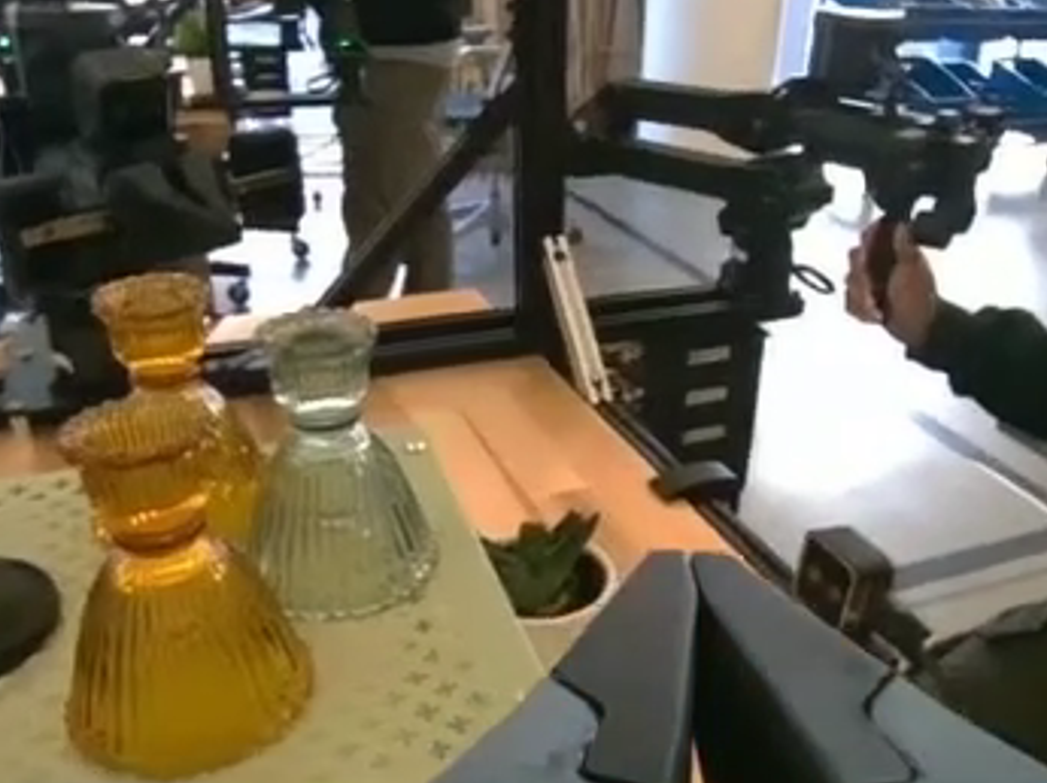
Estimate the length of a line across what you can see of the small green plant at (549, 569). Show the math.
Actual size ~ 4.5 cm
Edge pixels: (539, 523), (559, 615)
Size in the image = sqrt((559 - 539)**2 + (615 - 523)**2) = 94 px
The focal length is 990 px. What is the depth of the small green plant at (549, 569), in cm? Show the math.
Distance from the camera = focal length * actual size / size in the image = 990 * 4.5 / 94 = 47.4 cm
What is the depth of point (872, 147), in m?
0.849
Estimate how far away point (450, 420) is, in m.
0.754
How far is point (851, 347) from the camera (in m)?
3.175
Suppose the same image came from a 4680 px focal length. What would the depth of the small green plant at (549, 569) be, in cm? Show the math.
Distance from the camera = focal length * actual size / size in the image = 4680 * 4.5 / 94 = 224.0 cm
